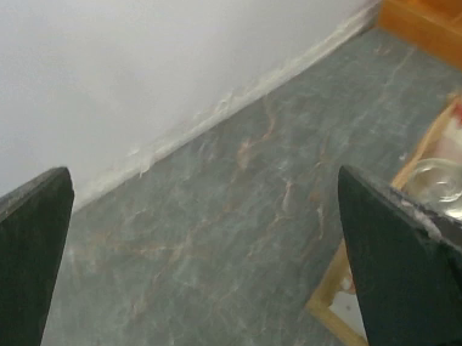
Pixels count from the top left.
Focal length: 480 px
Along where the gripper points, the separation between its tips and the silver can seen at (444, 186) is 8.7 cm.
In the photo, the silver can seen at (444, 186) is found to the right of the gripper.
